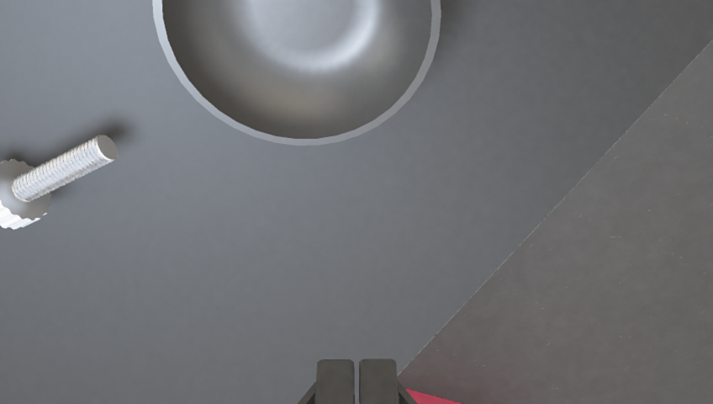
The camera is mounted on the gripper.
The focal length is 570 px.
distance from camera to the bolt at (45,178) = 9.4 inches
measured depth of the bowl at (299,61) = 8.8 inches
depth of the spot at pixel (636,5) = 8.4 inches
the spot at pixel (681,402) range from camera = 73.1 inches
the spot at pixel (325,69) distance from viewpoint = 8.8 inches
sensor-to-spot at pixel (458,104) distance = 9.5 inches
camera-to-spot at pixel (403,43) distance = 8.2 inches
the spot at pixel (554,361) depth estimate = 66.8 inches
